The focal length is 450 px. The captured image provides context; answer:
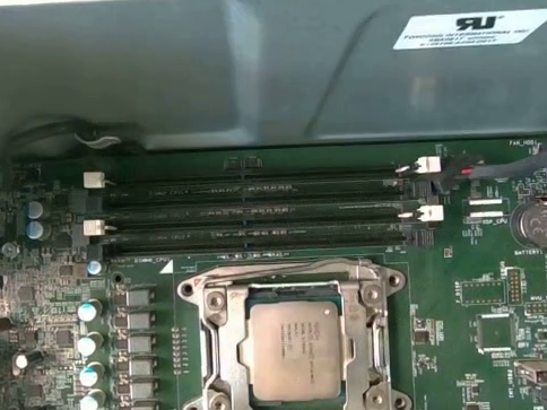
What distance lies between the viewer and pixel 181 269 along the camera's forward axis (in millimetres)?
202

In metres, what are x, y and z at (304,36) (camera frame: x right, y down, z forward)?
(0.007, -0.038, 0.103)

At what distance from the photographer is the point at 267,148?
210 millimetres

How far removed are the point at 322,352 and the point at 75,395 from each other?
0.376 ft

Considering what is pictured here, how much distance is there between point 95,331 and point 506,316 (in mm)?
188

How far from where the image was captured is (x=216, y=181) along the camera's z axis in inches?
8.00

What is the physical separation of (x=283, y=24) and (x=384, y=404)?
0.547ft

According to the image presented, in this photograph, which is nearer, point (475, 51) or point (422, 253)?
point (475, 51)

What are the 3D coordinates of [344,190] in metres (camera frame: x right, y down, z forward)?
(0.032, -0.006, 0.206)

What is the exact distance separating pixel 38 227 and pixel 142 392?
0.09 metres

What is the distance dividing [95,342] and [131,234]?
0.166 ft

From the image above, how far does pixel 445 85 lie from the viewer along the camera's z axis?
0.14m

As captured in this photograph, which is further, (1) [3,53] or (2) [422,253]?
(2) [422,253]

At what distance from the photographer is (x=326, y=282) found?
198 millimetres

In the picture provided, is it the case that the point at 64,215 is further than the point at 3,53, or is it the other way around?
the point at 64,215

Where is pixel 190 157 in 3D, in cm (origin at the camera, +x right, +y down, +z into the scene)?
(-3.8, -2.2, 20.6)

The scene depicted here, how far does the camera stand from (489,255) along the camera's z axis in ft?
0.69

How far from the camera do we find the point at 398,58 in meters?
0.12

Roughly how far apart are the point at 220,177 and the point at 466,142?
11.4cm

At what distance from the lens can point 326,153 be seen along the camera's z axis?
0.21 metres

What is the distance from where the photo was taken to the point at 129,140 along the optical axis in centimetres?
19.5
